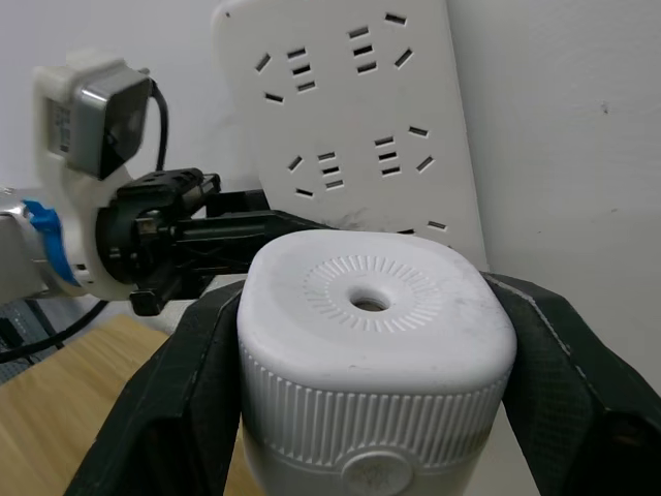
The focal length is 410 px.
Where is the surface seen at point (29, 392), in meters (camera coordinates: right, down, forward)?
(-0.408, 0.198, 0.538)

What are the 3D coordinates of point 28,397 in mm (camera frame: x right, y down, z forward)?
(-405, 203, 532)

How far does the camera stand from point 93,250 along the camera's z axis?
0.170 metres

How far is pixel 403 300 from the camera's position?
86 millimetres

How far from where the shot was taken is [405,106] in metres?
0.145

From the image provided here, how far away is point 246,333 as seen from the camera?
72 millimetres

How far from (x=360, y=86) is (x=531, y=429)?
11.8 centimetres

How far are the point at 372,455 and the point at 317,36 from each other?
12.9 cm

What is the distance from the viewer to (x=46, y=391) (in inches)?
21.08

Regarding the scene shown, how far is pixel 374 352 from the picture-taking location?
68 mm

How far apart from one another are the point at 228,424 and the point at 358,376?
2.9cm

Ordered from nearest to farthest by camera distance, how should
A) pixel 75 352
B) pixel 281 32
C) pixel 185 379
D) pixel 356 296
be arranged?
1. pixel 185 379
2. pixel 356 296
3. pixel 281 32
4. pixel 75 352

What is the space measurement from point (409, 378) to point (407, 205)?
10.5 centimetres

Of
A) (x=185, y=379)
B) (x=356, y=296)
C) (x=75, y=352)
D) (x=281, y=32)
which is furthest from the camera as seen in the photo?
(x=75, y=352)

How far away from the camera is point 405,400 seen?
0.065 meters

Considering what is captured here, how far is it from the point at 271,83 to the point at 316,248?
76 mm

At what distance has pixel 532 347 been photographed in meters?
0.074

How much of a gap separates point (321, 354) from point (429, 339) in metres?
0.020

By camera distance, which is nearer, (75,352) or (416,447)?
(416,447)

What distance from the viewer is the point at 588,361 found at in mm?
62

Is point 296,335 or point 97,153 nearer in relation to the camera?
point 296,335

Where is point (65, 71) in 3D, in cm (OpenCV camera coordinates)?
(-8.9, -5.8, 13.3)

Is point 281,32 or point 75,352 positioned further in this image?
point 75,352
